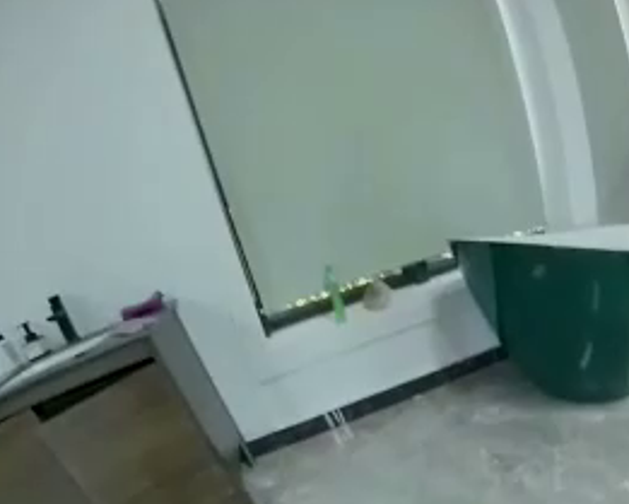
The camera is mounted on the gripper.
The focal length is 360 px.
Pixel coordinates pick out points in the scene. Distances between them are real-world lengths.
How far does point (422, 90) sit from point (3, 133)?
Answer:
1.69 m
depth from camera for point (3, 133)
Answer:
1.14 m
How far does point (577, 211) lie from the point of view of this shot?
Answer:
1.77 m
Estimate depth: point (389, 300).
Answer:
1.56 m
